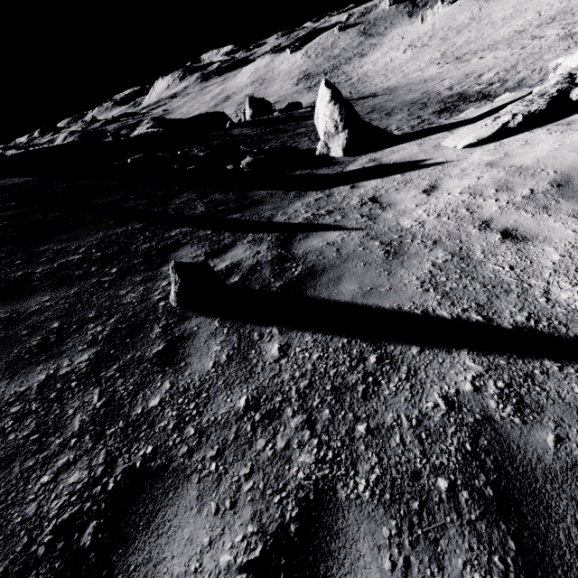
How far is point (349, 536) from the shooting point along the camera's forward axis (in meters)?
1.47

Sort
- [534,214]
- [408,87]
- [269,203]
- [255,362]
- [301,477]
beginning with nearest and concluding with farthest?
1. [301,477]
2. [255,362]
3. [534,214]
4. [269,203]
5. [408,87]

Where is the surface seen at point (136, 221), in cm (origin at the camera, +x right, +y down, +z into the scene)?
(-342, -151, 650)

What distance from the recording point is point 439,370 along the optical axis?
2.23m

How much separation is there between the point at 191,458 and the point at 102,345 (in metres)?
1.78

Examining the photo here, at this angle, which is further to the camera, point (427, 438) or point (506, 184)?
point (506, 184)

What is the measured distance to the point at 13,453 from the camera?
205 centimetres

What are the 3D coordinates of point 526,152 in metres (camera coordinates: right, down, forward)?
(4.32, -2.48, 5.25)

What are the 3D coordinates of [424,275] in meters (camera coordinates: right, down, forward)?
(1.58, -0.16, 3.36)

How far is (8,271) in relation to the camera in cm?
457

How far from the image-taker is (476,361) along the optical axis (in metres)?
2.24

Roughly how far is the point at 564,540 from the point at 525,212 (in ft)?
12.4

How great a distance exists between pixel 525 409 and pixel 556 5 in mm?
62215

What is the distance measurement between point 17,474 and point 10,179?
14706mm

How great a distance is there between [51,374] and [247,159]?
34.6ft

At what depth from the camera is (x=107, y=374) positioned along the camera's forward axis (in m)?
2.66

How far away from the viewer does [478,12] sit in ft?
185

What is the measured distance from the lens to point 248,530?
1.54 meters

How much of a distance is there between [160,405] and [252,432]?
0.83m

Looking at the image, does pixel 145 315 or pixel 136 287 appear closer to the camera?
pixel 145 315

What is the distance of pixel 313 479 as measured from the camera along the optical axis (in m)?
1.71

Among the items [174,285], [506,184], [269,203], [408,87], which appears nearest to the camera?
[174,285]

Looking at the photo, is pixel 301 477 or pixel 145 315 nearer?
pixel 301 477
